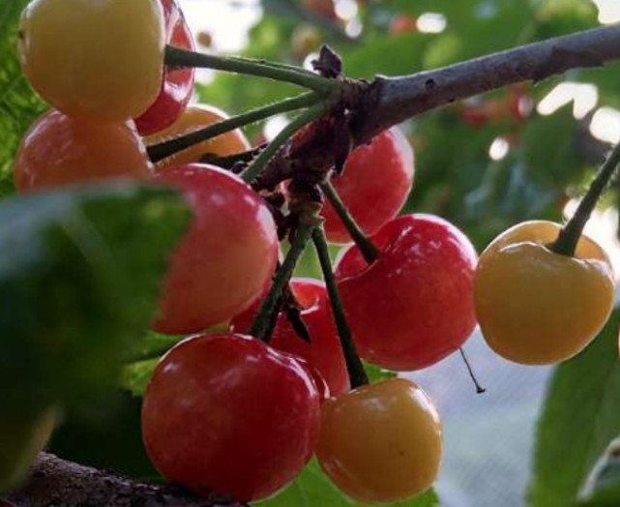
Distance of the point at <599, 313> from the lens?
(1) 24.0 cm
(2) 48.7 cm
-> (1) 24.0 cm
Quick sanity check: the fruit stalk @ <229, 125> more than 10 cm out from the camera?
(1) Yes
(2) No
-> (1) Yes
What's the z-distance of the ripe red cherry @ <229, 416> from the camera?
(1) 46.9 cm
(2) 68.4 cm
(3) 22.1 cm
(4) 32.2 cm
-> (3) 22.1 cm
